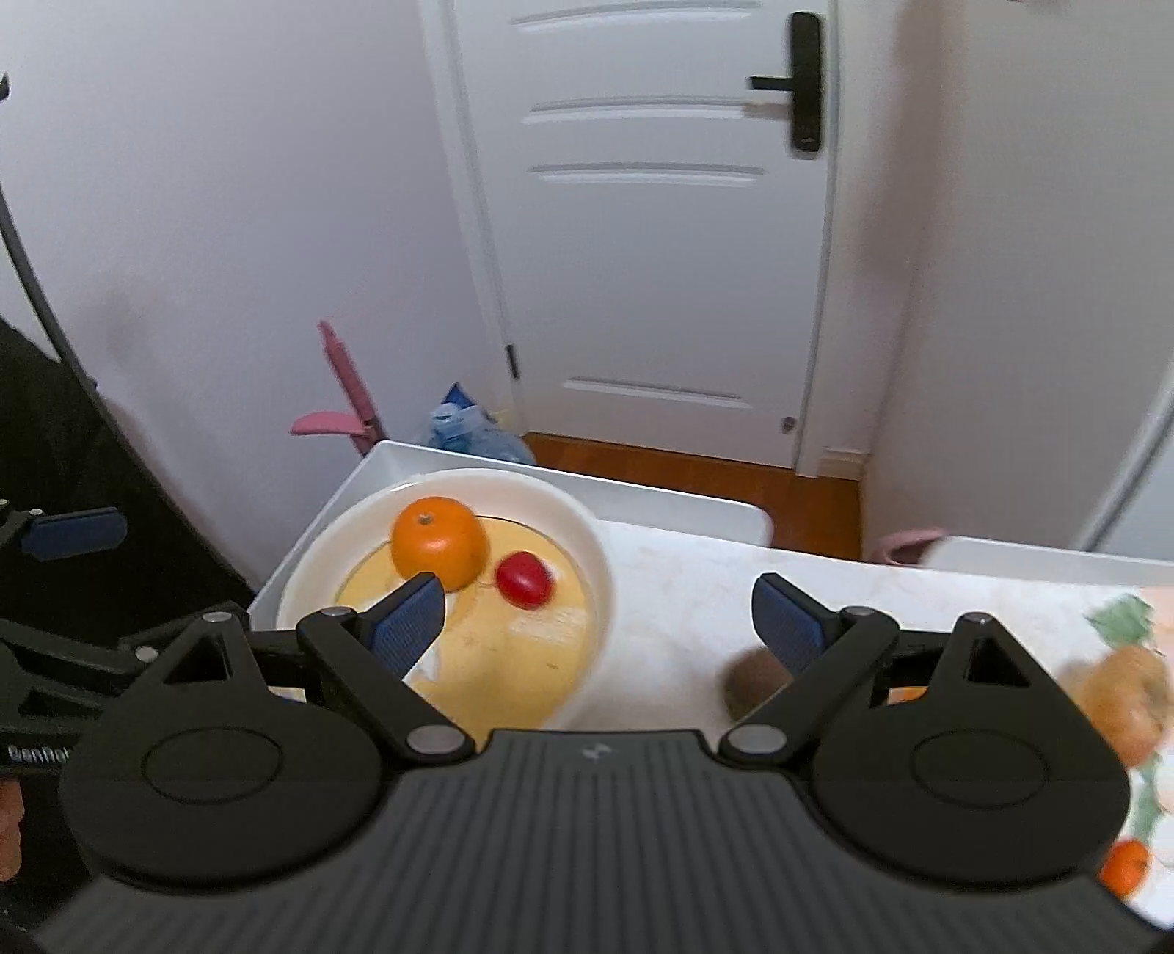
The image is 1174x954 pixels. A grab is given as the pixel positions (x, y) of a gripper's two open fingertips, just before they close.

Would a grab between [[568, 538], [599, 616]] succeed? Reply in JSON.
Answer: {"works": false, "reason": "misses"}

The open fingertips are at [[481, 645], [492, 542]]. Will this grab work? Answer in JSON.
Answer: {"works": false, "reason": "slips"}

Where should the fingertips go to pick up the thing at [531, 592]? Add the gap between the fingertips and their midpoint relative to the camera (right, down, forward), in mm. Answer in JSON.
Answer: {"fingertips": [[483, 602], [570, 576]], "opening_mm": 53, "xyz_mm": [-39, 80, 309]}

